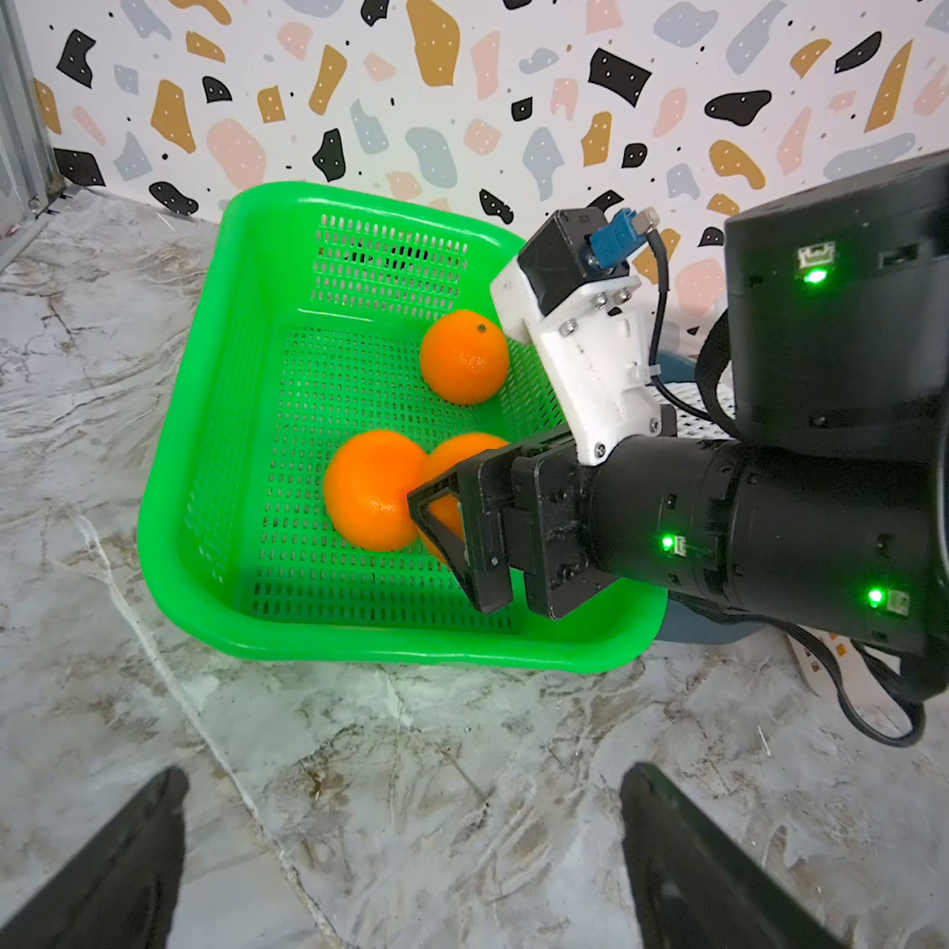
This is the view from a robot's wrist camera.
<question>How far away along the pointing direction is the green basket at pixel (338, 268) from the gripper fingertips?
A: 16.5 in
B: 2.1 in
C: 8.3 in
D: 4.1 in</question>
<answer>A: 16.5 in</answer>
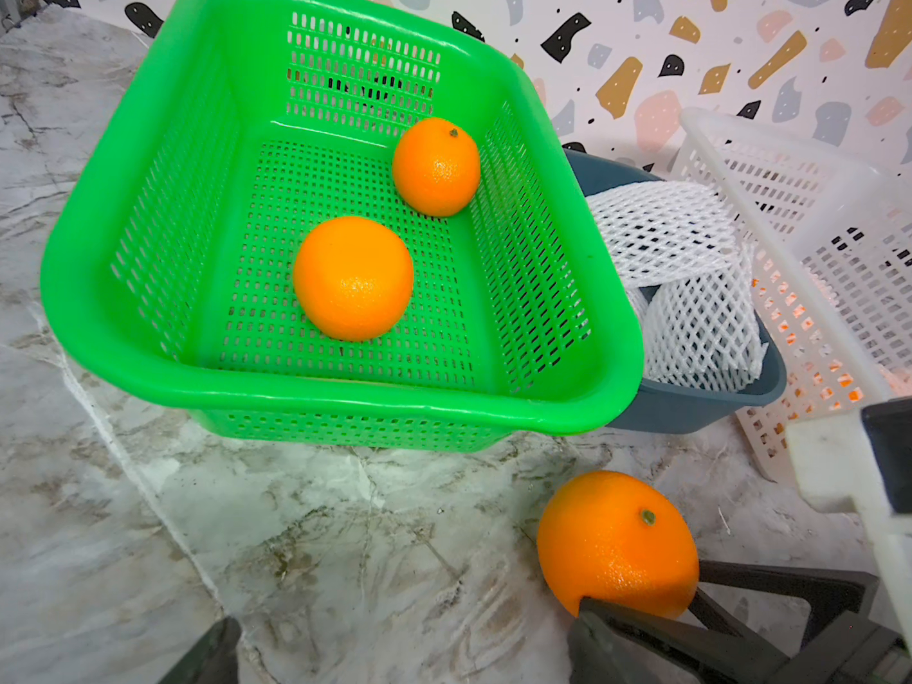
<question>How far away along the pointing direction is the dark blue bin at pixel (668, 418) from the gripper fingertips?
A: 7.3 in
B: 3.5 in</question>
<answer>A: 7.3 in</answer>
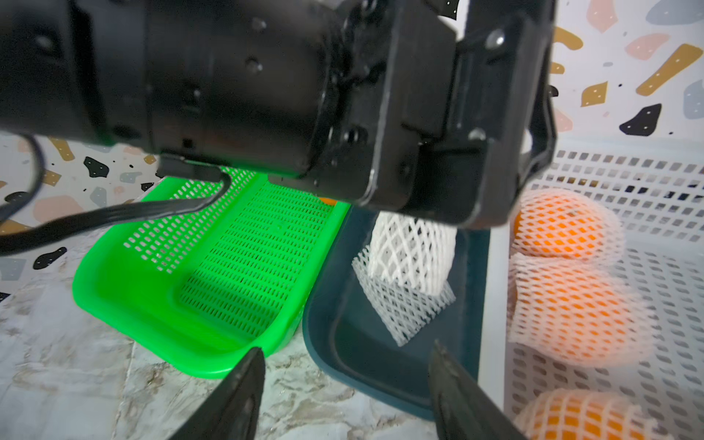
<question>How far away along the pointing direction is the green basket at pixel (201, 281) from the gripper fingertips?
A: 4.9 in
B: 8.0 in</question>
<answer>B: 8.0 in</answer>
